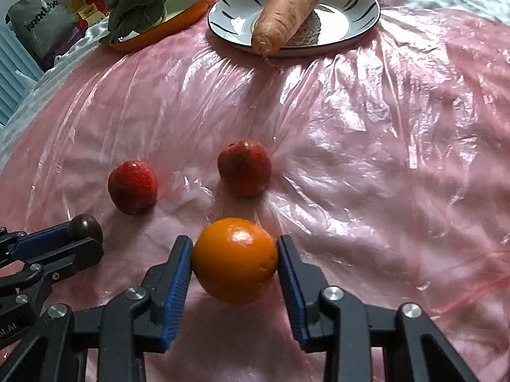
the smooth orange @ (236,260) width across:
35 mm.
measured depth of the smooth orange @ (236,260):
101 mm.
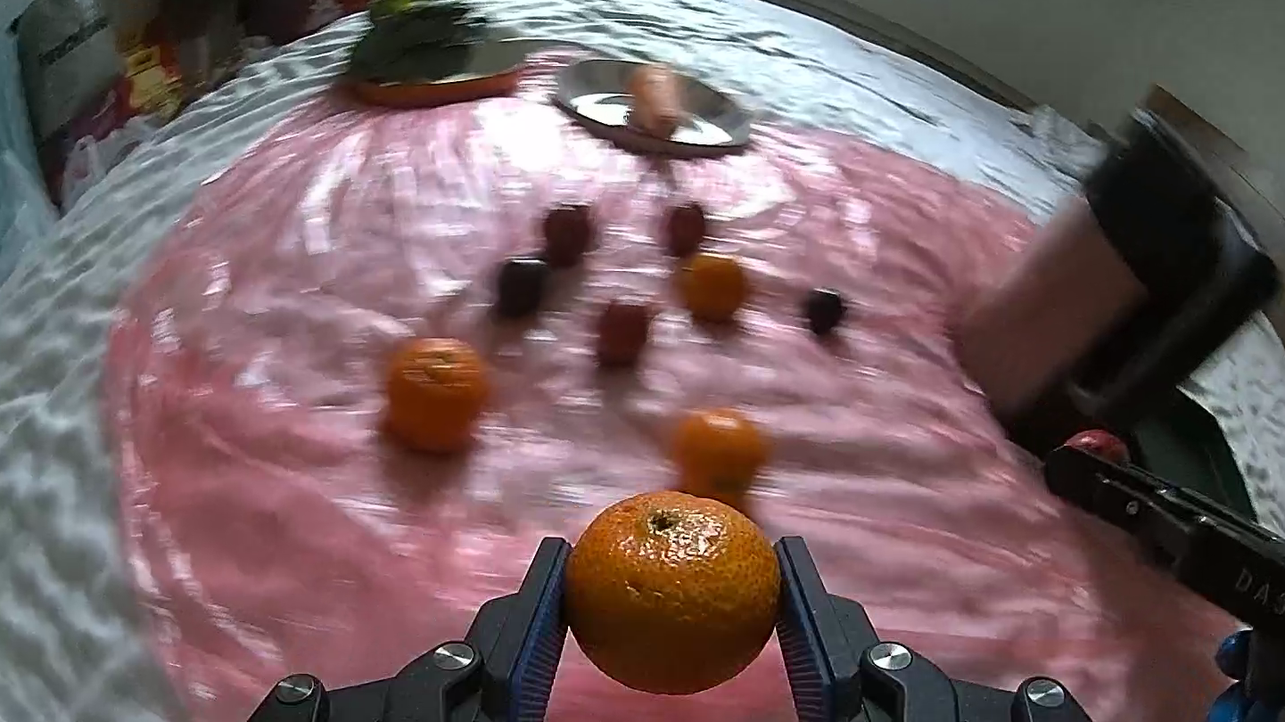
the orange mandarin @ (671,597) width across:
42 mm.
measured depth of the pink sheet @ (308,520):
157 mm.
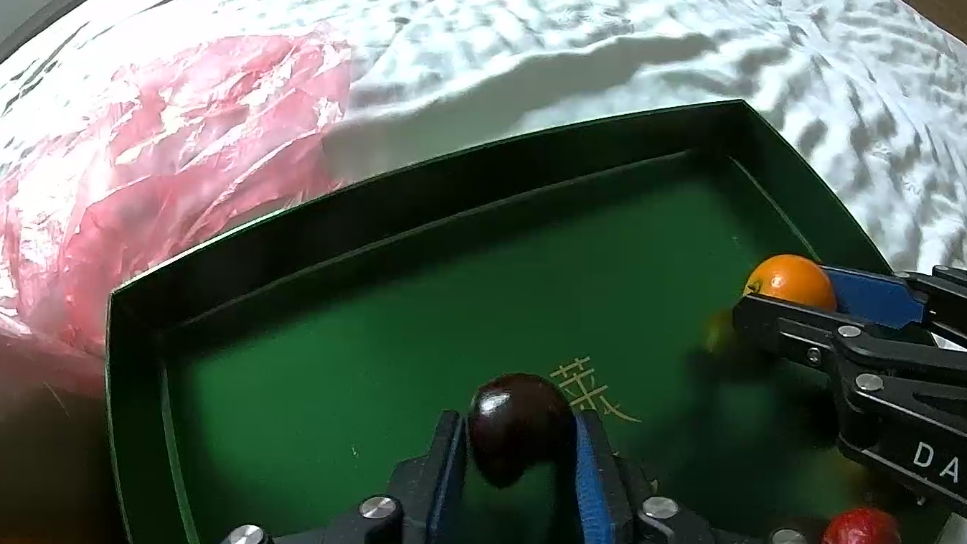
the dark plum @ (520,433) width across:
29 mm.
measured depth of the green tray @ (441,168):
149 mm.
